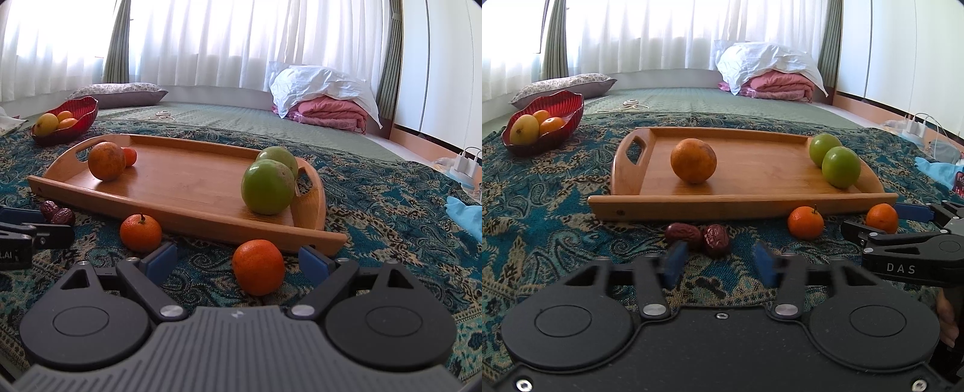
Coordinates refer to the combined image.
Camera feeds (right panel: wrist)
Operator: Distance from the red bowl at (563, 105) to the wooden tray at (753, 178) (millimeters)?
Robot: 512
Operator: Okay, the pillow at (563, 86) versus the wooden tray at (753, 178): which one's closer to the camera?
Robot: wooden tray
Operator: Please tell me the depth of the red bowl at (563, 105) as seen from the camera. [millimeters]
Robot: 443
